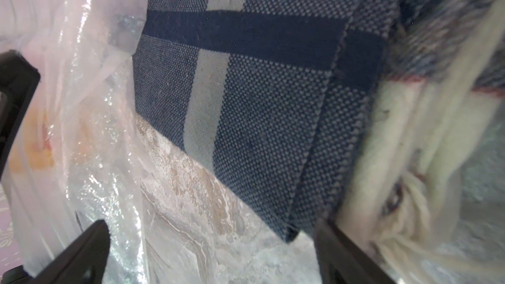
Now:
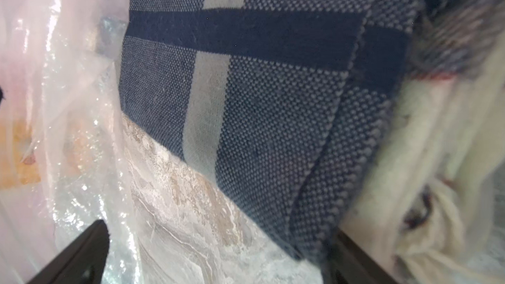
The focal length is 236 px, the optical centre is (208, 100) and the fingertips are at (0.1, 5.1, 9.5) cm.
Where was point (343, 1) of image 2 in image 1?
[330, 8]
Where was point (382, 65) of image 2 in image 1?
[361, 66]
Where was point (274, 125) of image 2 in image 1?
[266, 118]
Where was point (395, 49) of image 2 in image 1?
[372, 52]
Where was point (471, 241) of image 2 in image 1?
[438, 230]
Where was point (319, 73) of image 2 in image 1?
[307, 72]
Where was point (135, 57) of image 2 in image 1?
[142, 53]
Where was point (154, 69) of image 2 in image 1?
[160, 65]
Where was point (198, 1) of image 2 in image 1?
[202, 3]
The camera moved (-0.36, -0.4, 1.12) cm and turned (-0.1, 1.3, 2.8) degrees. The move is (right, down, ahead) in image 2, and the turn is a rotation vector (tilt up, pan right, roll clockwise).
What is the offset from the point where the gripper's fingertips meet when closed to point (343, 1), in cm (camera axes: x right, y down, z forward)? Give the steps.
Match in image 1: (330, 8)
Lens distortion: small
With the camera's turn undone = (330, 8) rotated by (0.1, -1.3, -2.8) degrees = (319, 3)
Parallax in x = 319 - 343 = -24 px
Pixels from centre = 319 - 208 = 111 px
Depth = (focal length × move right - pixels from centre × move ahead) / parallax = (236 × (-0.36) - 111 × 1.12) / (-24) = (-84.96 - 124.32) / (-24) = -209.28 / (-24) = 8.7 cm
Right of the camera ≈ 5.0 cm
Down from the camera ≈ -3.4 cm
Offset = (right, down, depth) - fingertips = (5.0, -3.4, 8.7) - (0.1, 5.1, 9.5) = (4.9, -8.5, -0.8) cm
Would closing now pinch that exact spot? no
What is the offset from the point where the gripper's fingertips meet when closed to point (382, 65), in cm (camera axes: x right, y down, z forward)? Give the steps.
Match in image 1: (361, 66)
Lens distortion: small
With the camera's turn undone = (361, 66) rotated by (0.1, -1.3, -2.8) degrees = (352, 59)
Parallax in x = 352 - 382 = -30 px
Pixels from centre = 352 - 208 = 144 px
Depth = (focal length × move right - pixels from centre × move ahead) / parallax = (236 × (-0.36) - 144 × 1.12) / (-30) = (-84.96 - 161.28) / (-30) = -246.24 / (-30) = 8.2 cm
Right of the camera = (x - centre x) × depth / focal length = (382 - 208) × 8.2 / 236 = 6.0 cm
Down from the camera = (y - centre y) × depth / focal length = (65 - 100) × 8.2 / 236 = -1.2 cm
Offset = (right, down, depth) - fingertips = (6.0, -1.2, 8.2) - (0.1, 5.1, 9.5) = (5.9, -6.3, -1.3) cm
Would closing now pinch that exact spot? no
